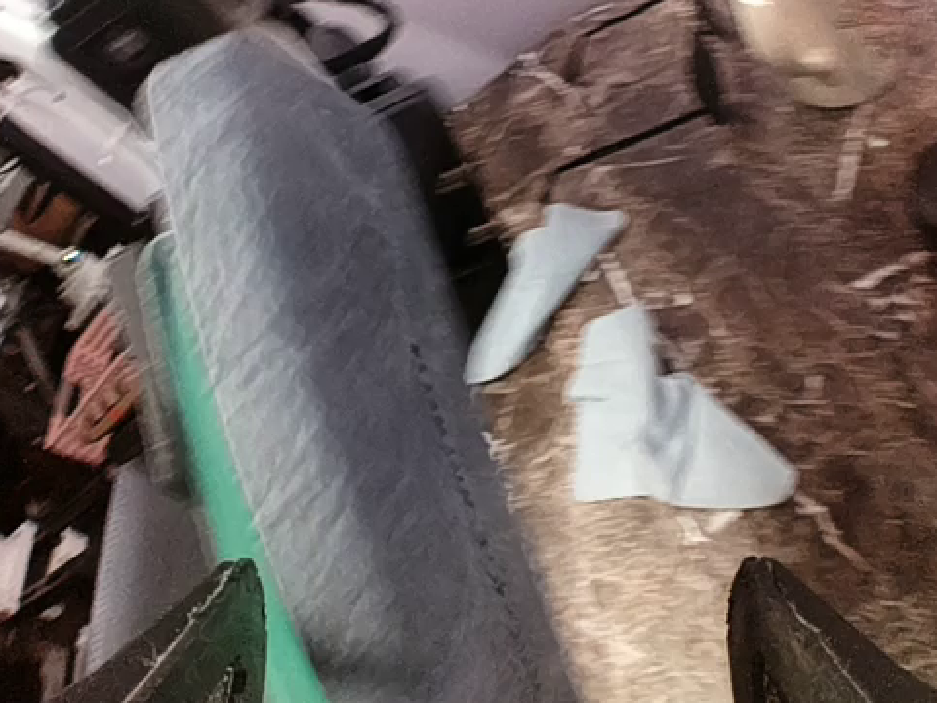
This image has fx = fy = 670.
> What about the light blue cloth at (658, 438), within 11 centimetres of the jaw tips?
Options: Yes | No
No
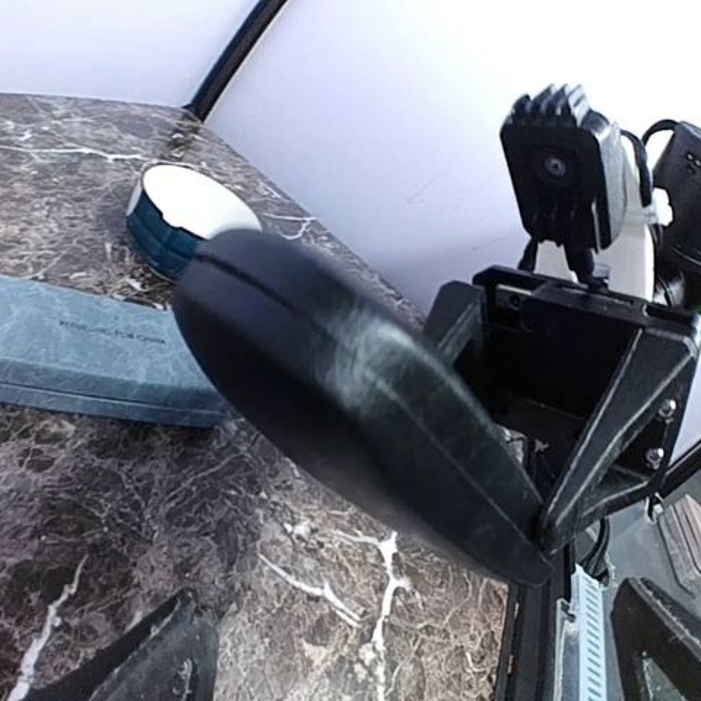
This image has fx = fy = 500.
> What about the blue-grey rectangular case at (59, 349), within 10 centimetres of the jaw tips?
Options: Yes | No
No
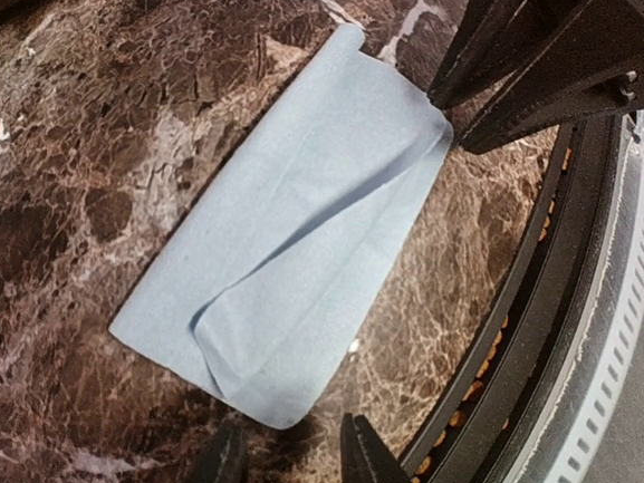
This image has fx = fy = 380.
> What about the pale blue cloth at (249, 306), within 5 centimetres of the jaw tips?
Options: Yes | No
Yes
